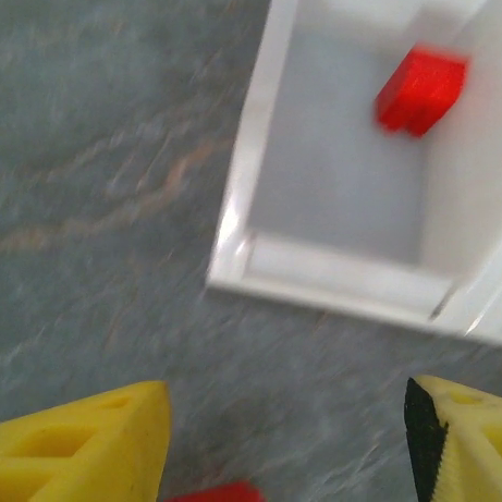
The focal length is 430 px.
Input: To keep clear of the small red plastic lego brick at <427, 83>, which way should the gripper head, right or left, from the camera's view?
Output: left
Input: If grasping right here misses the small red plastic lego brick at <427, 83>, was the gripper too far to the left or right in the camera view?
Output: left
